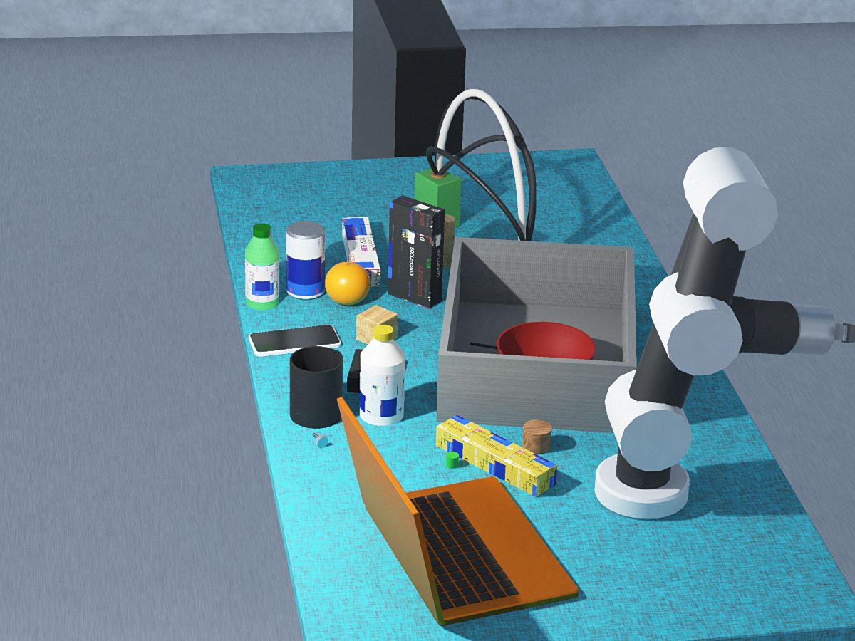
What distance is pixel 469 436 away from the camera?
3200mm

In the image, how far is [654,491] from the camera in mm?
3086

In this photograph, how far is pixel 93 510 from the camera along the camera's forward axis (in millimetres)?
4394

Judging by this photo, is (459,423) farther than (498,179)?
No

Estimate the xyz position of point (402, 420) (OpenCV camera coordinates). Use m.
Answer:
(-0.038, 0.155, 3.303)

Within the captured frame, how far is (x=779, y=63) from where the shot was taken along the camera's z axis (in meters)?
6.65

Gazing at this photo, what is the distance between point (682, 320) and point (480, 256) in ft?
2.57

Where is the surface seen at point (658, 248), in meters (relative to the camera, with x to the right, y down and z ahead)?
(0.596, -0.186, 5.510)

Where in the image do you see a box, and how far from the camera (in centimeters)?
(496, 455), 315.6 centimeters

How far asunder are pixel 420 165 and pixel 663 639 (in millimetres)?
1514

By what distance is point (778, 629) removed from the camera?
9.395 ft

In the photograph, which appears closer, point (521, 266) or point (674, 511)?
point (674, 511)

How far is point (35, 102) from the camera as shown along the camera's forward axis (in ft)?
20.41

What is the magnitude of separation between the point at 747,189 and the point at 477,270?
83.6cm

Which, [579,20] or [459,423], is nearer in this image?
[459,423]

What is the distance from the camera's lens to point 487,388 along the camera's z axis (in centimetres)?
326.7

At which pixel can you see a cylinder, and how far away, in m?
(536, 436), 3.214 m

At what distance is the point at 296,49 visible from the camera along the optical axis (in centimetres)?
663.9

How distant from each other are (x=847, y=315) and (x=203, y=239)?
5.356ft
